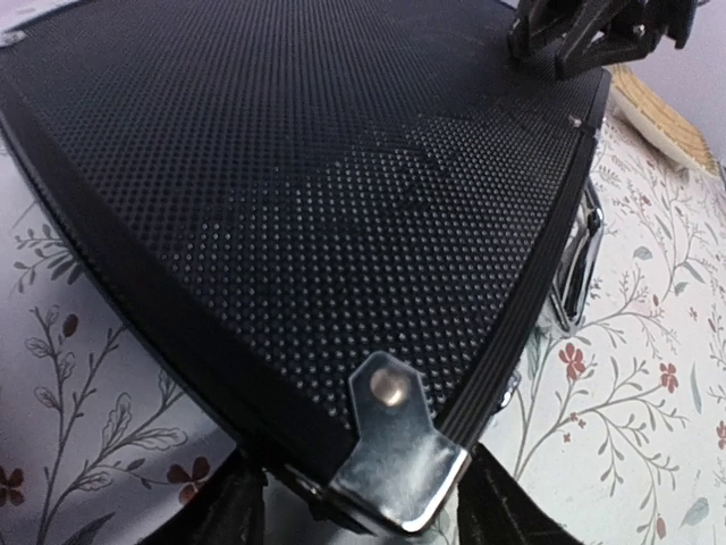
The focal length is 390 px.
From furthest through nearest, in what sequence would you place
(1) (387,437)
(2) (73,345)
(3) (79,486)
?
(2) (73,345) > (3) (79,486) > (1) (387,437)

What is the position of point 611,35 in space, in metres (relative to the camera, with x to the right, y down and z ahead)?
(0.130, -0.119, 0.146)

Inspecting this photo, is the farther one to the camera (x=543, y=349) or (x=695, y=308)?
(x=695, y=308)

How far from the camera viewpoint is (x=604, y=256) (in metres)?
0.19

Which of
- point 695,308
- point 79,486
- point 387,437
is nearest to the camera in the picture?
point 387,437

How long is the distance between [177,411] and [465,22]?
21.3cm

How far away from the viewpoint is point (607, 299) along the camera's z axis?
0.17 metres

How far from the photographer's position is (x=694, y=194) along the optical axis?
0.962ft

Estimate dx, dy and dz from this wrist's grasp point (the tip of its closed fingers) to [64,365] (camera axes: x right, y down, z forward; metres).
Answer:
(-0.094, -0.021, 0.002)

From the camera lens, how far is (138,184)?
2.61 inches

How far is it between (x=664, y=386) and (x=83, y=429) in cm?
24.2

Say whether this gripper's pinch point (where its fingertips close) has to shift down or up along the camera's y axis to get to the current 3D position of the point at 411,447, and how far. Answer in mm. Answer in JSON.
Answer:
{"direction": "up", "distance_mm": 27}

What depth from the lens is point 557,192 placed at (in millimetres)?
96

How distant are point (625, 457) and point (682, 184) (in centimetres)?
32.2

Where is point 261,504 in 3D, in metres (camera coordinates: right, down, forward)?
(-0.026, 0.063, 0.088)

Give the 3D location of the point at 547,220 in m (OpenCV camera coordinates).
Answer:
(0.046, -0.011, 0.087)

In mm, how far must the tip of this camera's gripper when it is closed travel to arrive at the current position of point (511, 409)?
62

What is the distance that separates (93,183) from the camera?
6.5cm

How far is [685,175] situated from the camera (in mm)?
312

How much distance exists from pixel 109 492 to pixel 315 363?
0.09 metres

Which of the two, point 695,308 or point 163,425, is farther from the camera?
point 695,308

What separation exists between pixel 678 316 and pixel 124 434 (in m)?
0.28

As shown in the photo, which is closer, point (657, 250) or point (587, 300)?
point (587, 300)

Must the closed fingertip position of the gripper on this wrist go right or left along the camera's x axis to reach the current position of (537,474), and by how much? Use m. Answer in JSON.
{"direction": "right", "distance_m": 0.062}

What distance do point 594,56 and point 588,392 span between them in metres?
0.15

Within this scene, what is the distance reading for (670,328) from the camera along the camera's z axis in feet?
0.56

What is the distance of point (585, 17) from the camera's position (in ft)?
0.41
